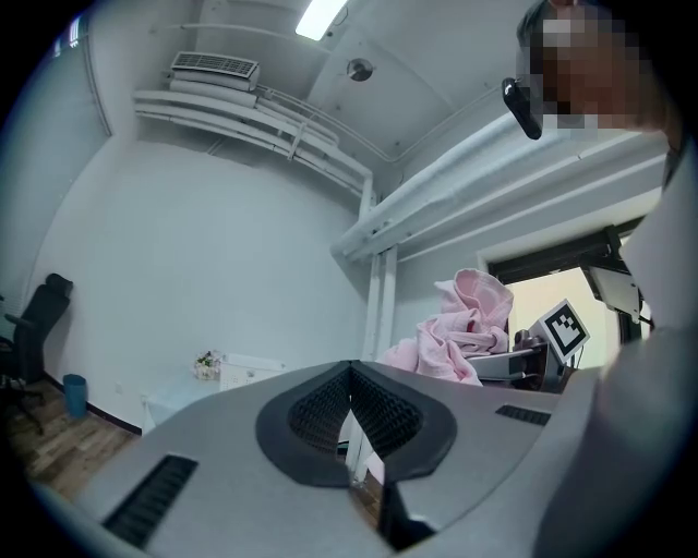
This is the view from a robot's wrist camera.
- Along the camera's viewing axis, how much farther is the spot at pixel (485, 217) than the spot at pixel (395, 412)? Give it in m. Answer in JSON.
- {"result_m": 0.756}
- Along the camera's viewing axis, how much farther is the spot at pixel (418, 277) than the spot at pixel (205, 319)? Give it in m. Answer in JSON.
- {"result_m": 0.374}
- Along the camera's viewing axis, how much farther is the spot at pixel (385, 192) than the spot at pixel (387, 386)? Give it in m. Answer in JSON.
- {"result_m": 1.243}
